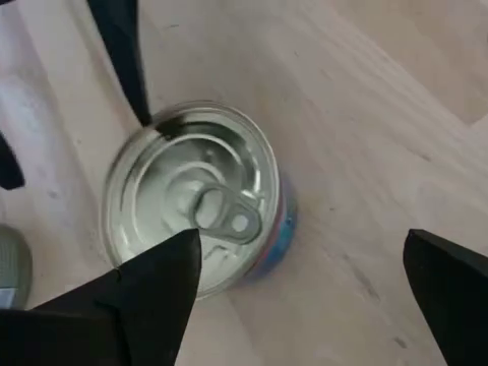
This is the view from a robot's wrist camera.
[request] After going 0.02m forward, am I still short of the tuna can at (194, 178)? (Y/N)
[reply] Y
[request] How far is the tuna can at (194, 178) displaced sideways from the gripper fingers (meters)? Reply in plain English.
[reply] Probably 0.042m left.
[request] What's the vertical misalignment between the gripper heading and the tuna can at (194, 178), seen in the wrist cam (meters)? Reply in plain English.
[reply] Nudge it 0.010m up.
